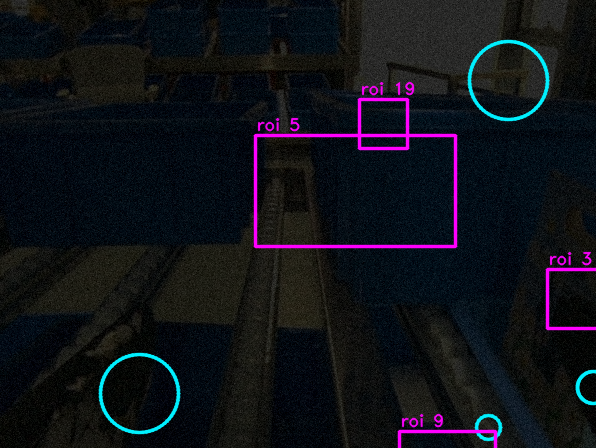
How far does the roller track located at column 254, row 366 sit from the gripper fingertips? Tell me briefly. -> Looks like 319 mm.
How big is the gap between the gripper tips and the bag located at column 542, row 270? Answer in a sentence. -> It's 261 mm.
